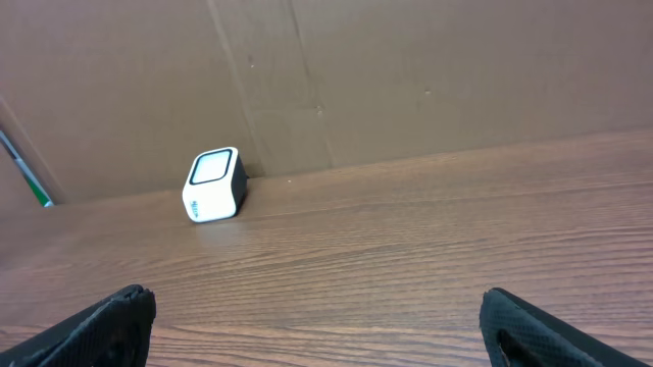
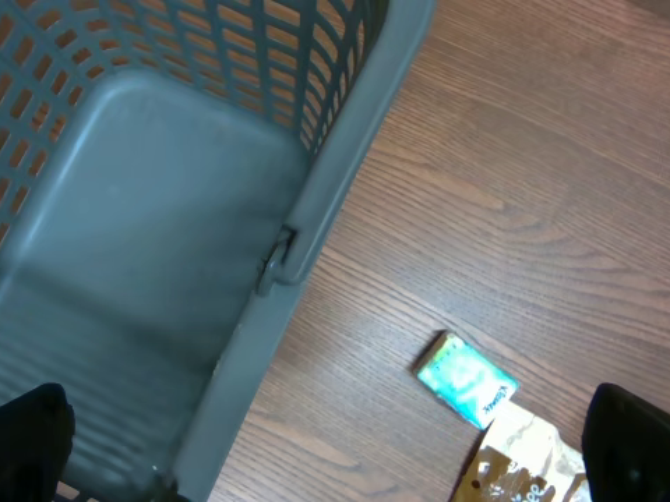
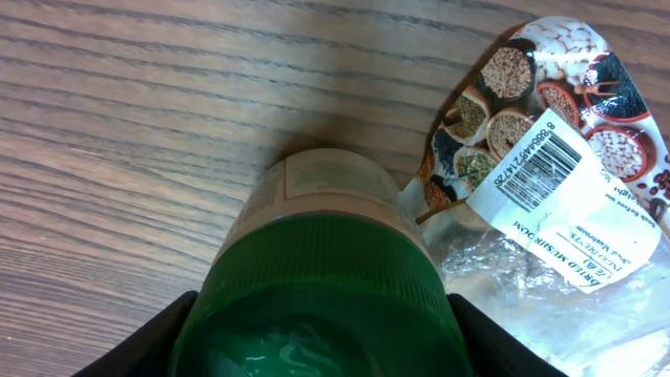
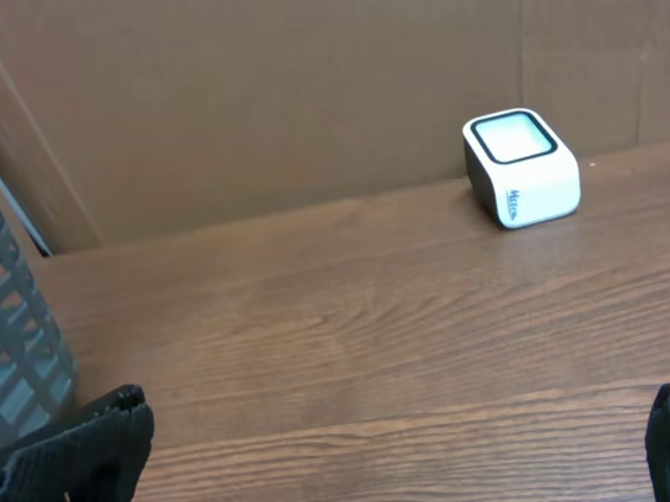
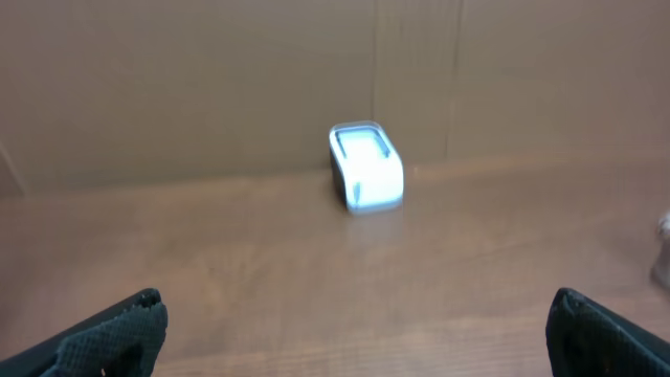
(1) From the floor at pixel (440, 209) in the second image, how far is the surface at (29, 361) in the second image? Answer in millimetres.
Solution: About 409 mm.
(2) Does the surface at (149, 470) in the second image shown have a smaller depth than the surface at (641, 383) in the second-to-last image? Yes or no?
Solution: No.
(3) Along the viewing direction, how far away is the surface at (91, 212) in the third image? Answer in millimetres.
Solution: About 150 mm.
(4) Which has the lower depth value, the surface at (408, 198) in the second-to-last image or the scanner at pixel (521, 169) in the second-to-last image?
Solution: The scanner at pixel (521, 169) in the second-to-last image.
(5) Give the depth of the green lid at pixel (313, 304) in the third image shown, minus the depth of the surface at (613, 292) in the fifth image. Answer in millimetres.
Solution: -271 mm.
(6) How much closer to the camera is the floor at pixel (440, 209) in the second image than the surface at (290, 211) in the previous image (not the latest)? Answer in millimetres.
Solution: 194 mm.
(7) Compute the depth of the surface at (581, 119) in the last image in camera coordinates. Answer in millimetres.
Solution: About 666 mm.
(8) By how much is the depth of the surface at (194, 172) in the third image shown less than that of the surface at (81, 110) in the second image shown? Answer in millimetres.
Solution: 268 mm.
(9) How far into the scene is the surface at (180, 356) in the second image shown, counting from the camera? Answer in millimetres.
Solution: About 400 mm.
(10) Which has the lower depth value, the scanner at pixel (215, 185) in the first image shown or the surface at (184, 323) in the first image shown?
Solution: The surface at (184, 323) in the first image shown.
